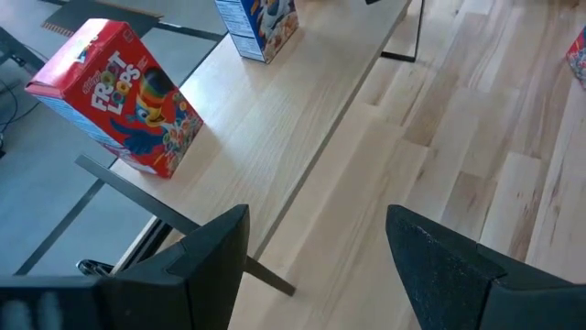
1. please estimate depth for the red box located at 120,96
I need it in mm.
Its depth is about 222 mm.
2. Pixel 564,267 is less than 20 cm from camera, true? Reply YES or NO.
NO
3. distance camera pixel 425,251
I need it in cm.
It's roughly 8.0 cm from the lens.
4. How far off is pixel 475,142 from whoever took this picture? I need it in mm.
Estimated at 388 mm.
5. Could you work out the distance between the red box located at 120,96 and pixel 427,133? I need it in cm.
Roughly 36.9 cm.
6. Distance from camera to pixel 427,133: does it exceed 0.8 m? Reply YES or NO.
NO
